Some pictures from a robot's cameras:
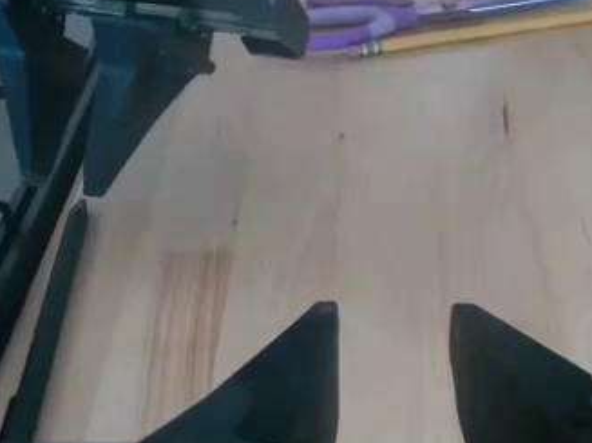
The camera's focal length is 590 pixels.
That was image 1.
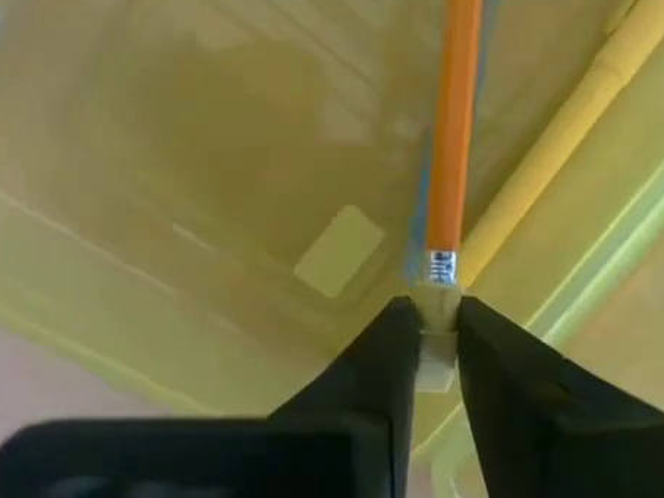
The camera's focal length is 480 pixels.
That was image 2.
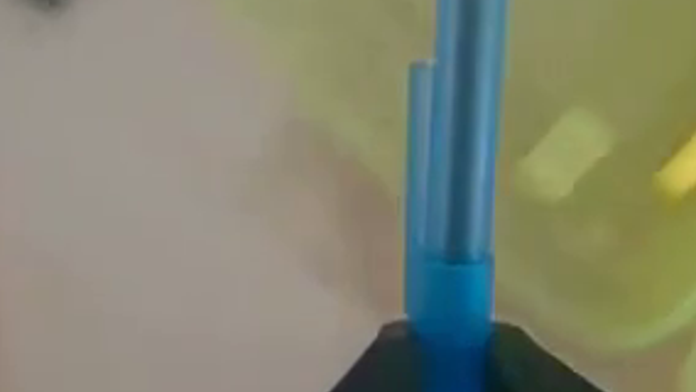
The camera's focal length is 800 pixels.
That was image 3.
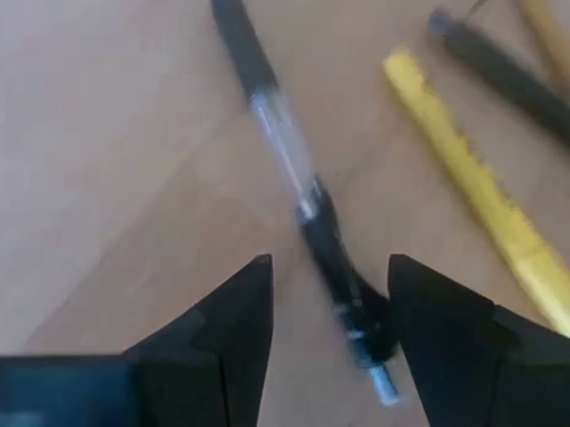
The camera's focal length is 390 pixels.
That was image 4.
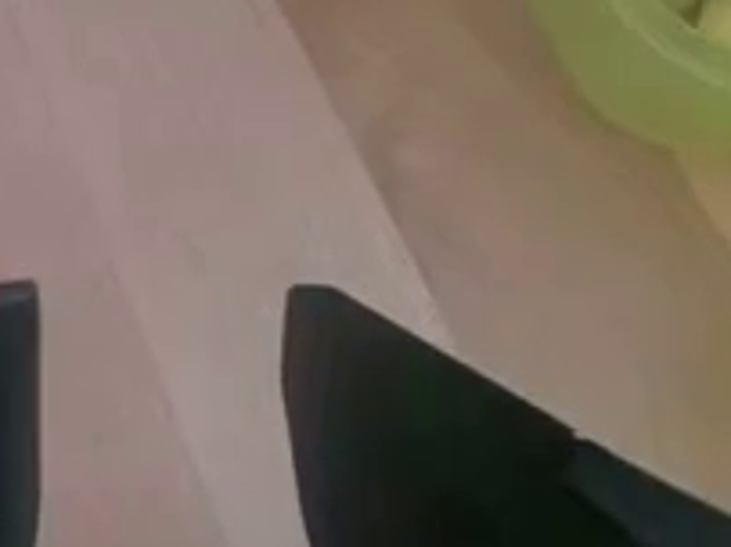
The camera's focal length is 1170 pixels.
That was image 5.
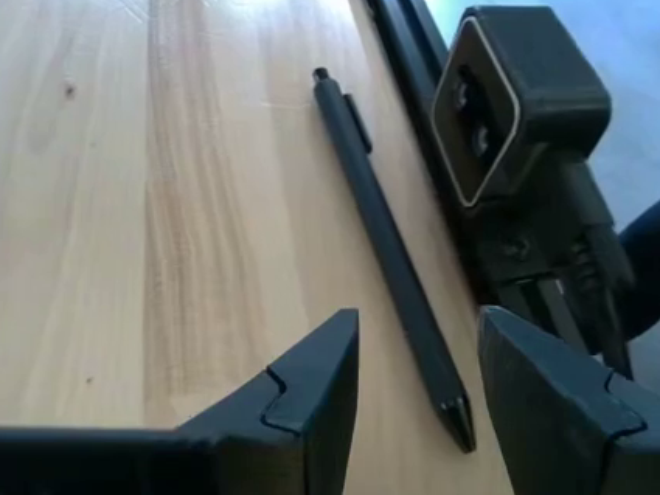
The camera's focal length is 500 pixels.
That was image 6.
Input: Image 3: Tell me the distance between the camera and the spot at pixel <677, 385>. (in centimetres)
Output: approximately 19.5 cm
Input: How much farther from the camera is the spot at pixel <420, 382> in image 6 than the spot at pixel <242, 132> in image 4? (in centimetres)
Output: 2.4 cm
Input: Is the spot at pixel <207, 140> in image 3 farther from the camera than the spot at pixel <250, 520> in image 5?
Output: yes
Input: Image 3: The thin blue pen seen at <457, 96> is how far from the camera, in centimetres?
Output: approximately 9.1 cm
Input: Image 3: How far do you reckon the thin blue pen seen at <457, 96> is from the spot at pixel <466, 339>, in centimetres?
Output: approximately 2.9 cm
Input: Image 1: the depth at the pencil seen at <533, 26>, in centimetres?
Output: approximately 34.8 cm
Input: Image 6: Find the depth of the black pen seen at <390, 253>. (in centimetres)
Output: approximately 15.8 cm
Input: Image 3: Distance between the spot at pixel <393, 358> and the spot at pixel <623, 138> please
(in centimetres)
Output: approximately 14.0 cm
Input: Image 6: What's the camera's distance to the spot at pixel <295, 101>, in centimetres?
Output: approximately 19.8 cm
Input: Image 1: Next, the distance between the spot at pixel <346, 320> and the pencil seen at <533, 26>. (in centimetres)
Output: approximately 23.0 cm
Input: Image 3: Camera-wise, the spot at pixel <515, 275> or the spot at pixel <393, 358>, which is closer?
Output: the spot at pixel <393, 358>
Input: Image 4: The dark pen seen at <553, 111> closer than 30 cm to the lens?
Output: yes
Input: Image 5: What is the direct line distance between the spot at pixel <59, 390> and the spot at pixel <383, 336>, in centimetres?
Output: approximately 10.0 cm
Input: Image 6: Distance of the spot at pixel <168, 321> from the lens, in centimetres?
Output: approximately 14.9 cm
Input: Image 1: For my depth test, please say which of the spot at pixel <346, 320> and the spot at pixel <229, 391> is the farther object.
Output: the spot at pixel <346, 320>
